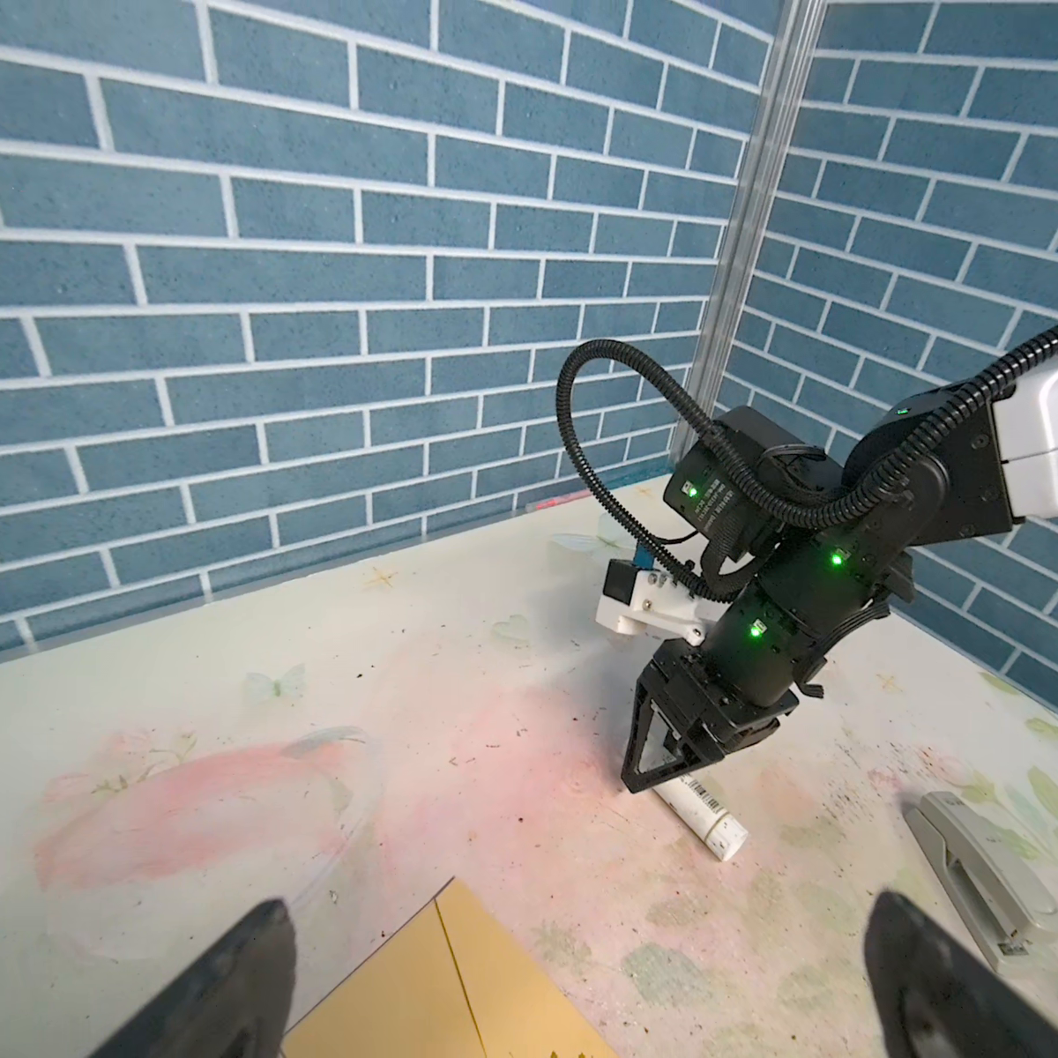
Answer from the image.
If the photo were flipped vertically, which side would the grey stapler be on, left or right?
Right.
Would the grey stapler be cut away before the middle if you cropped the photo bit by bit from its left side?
No.
